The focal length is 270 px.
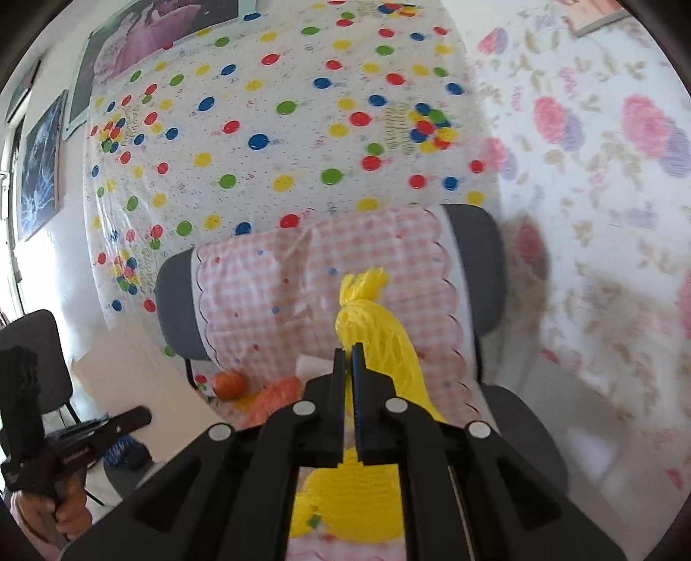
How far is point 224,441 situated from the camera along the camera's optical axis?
0.201 ft

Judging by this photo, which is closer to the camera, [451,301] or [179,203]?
[451,301]

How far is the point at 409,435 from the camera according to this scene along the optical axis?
2.53 inches

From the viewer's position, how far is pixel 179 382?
0.206 m

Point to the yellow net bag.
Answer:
[380, 328]

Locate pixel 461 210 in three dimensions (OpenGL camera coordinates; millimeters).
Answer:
(229, 159, -472)

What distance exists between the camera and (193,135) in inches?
22.07

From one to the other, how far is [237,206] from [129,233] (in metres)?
0.400

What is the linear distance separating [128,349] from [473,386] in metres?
0.544

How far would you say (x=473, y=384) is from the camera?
461 millimetres

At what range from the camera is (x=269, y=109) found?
55.8cm

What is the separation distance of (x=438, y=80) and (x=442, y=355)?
731 millimetres

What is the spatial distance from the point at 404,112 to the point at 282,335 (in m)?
0.630

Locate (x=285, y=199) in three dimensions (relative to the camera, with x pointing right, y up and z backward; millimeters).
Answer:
(-147, 233, -631)

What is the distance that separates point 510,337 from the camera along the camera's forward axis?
708mm

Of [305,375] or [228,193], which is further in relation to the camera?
[228,193]

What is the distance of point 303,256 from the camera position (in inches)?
20.18

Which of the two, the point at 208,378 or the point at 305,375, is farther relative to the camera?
the point at 208,378
